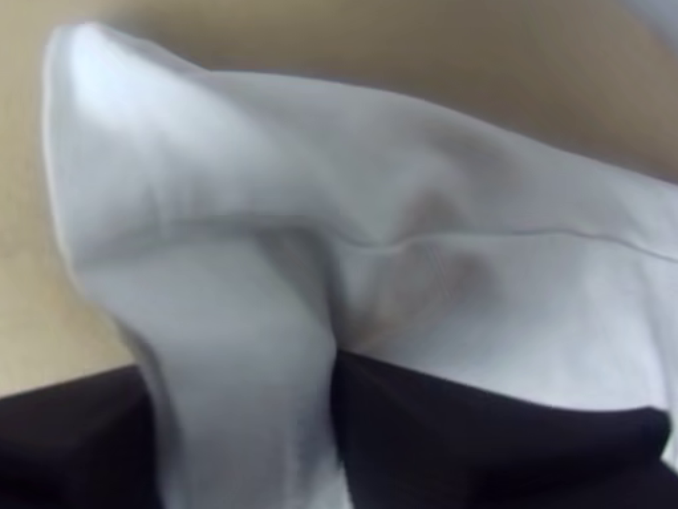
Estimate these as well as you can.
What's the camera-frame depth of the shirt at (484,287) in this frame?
0.147 m.
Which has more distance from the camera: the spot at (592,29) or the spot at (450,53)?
The spot at (592,29).
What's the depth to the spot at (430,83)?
0.138 m.
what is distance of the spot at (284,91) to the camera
0.118 m.
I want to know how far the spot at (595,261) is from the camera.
0.166 m.
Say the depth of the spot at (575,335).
0.165 m.
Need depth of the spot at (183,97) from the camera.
0.107 m.
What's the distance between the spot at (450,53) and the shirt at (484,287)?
0.079 m.
